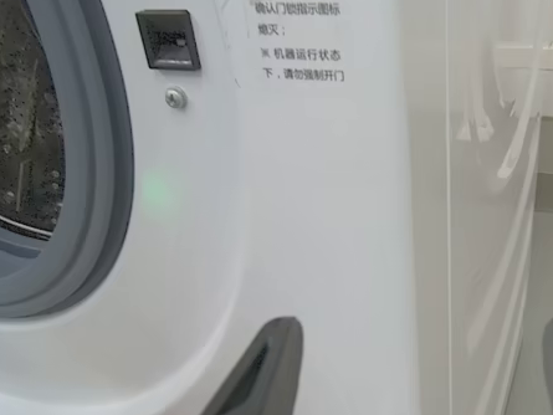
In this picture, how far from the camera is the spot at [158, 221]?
Looks like 29.4 cm.

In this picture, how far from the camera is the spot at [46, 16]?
Looks like 25.9 cm.

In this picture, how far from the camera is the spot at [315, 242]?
Looks like 23.2 cm.

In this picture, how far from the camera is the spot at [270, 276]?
Looks like 25.0 cm.

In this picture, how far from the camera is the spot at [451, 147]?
Looks like 23.5 cm.

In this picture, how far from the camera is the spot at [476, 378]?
Looks like 37.0 cm.

